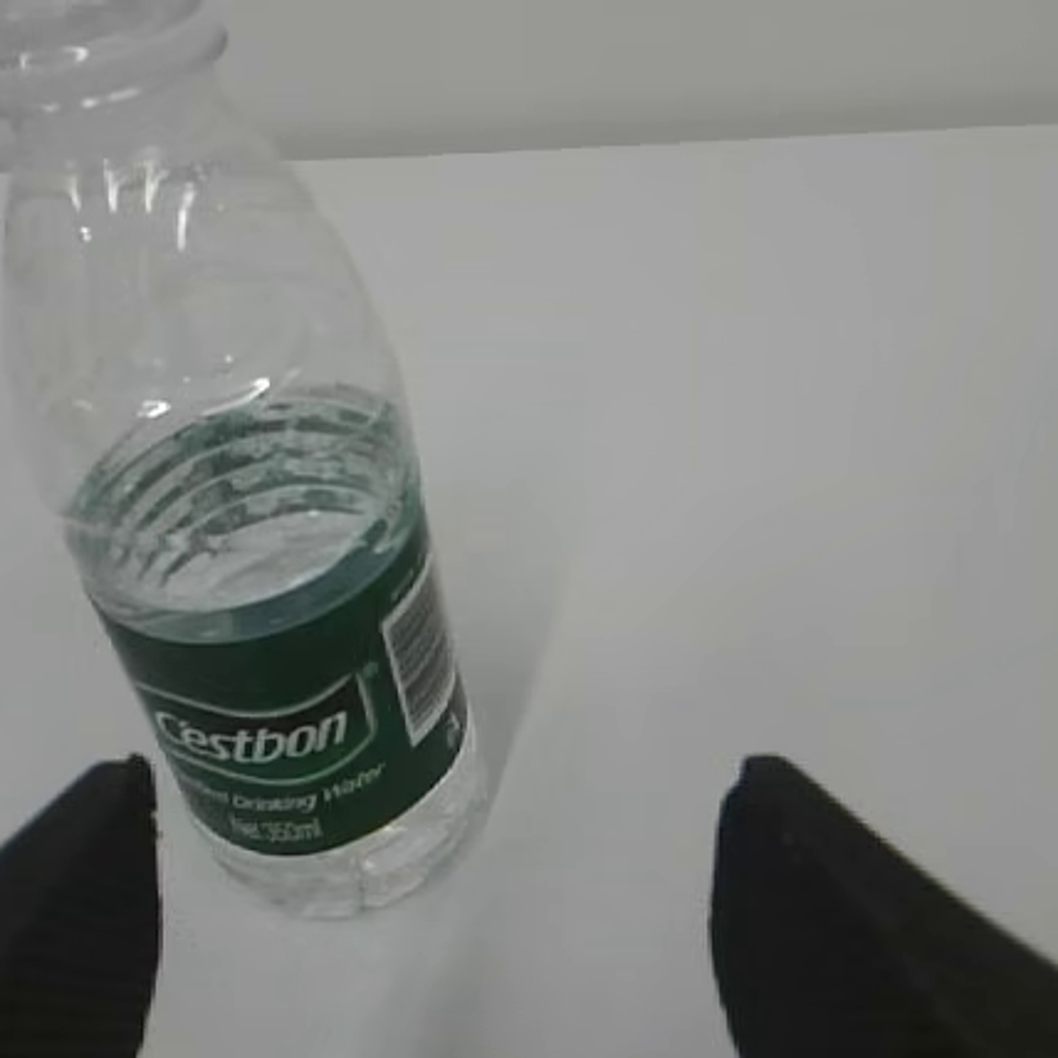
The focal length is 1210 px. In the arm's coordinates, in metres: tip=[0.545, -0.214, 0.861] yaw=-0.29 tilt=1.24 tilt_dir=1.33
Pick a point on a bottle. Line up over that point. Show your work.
Bottle: at (260, 572)
Going straight down, the gripper lands: below the picture
Error right in the picture ≈ -0.028 m
Error up in the picture ≈ 0.058 m
Picture right, in the arm's axes = (cos(yaw), sin(yaw)) = (cos(-0.29), sin(-0.29)) = (0.958, -0.286)
Picture up, in the arm's axes = (-sin(yaw), cos(yaw)) = (0.286, 0.958)
Move = error right · picture right + error up · picture up = -0.028 · (0.958, -0.286) + 0.058 · (0.286, 0.958) = (-0.010, 0.064) m
Goal = tip + move = (0.545, -0.214) + (-0.010, 0.064) = (0.535, -0.150) m
Length of the move = √((-0.010)² + 0.064²) = 0.065 m
Lined up already (within 0.02 m)? 0.065 ≥ 0.02, so no
